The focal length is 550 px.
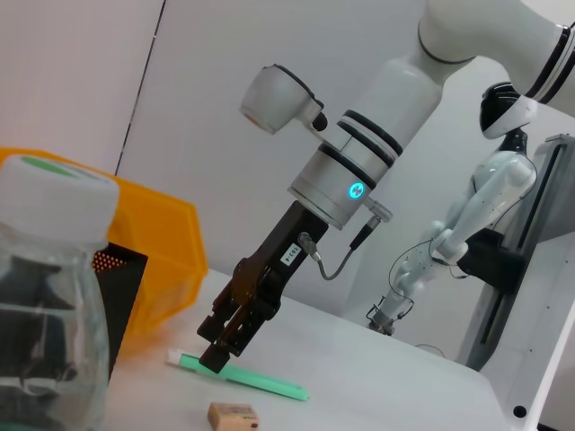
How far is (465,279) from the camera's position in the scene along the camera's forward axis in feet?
8.443

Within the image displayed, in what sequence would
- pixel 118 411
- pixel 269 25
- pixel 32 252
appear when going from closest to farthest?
pixel 32 252 → pixel 118 411 → pixel 269 25

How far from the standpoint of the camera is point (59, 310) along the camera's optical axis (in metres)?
0.157

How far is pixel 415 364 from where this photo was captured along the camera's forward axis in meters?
0.675

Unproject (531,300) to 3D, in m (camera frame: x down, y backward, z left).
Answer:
(0.287, -1.925, -0.870)

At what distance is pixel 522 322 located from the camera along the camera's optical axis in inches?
76.16

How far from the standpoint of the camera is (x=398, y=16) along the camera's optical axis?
0.773 metres

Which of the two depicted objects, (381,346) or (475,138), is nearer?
(381,346)

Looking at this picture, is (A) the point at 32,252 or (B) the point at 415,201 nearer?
(A) the point at 32,252

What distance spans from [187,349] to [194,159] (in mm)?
417

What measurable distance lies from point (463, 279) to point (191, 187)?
6.608ft

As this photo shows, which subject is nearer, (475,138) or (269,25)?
(269,25)

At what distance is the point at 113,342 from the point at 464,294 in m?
2.445

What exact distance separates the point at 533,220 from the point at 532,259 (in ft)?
0.460

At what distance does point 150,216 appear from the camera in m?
0.553

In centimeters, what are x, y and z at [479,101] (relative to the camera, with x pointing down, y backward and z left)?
(-52.5, -248.6, -89.1)

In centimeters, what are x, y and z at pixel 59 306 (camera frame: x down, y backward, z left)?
(2.5, -15.7, 6.3)

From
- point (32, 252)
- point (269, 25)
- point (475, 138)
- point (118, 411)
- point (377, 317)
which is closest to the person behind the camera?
point (32, 252)

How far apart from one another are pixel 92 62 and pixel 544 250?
5.567 feet

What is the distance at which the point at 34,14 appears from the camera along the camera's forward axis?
23.12 inches

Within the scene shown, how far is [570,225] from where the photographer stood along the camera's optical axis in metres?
1.885

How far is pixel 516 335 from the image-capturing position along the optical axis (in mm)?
1942

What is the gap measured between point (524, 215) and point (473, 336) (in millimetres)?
491
